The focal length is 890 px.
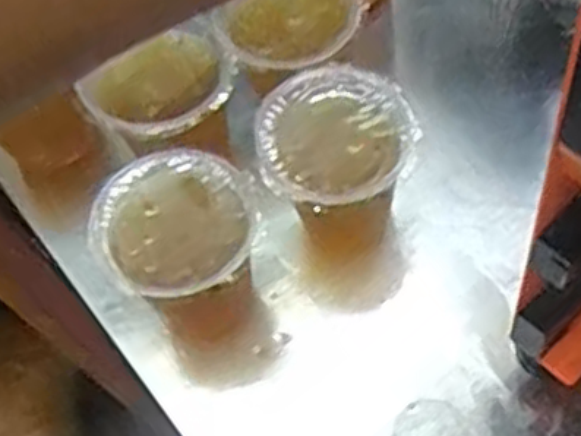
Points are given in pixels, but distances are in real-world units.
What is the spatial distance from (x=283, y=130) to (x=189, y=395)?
254 millimetres

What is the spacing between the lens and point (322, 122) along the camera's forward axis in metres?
0.518

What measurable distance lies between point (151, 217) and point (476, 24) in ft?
0.964

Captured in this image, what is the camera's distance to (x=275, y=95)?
20.99 inches

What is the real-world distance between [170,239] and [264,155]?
6.9 cm

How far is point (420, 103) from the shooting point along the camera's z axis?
0.676 m

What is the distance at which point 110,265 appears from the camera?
0.499 meters

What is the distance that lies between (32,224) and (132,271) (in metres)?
0.204

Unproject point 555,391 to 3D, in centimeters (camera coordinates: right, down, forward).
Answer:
(16.0, 10.5, 52.1)

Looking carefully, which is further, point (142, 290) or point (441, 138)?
point (441, 138)

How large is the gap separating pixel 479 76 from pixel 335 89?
195mm

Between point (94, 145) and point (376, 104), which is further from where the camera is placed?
point (94, 145)

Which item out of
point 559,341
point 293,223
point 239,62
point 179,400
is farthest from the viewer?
point 179,400

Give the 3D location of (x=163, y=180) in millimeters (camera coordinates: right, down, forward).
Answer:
(-68, -20, 508)

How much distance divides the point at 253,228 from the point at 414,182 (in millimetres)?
247

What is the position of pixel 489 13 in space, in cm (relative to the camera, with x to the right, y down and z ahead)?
(14.5, -15.0, 64.7)

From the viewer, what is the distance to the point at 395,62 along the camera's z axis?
0.689 m

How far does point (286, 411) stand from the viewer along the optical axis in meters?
0.701

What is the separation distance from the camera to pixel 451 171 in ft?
2.293

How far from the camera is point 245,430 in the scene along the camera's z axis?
70.0 centimetres

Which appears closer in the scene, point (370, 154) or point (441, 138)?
point (370, 154)

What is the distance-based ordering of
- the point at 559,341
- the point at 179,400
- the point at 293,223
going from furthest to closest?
the point at 179,400, the point at 293,223, the point at 559,341

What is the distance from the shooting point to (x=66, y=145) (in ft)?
2.034
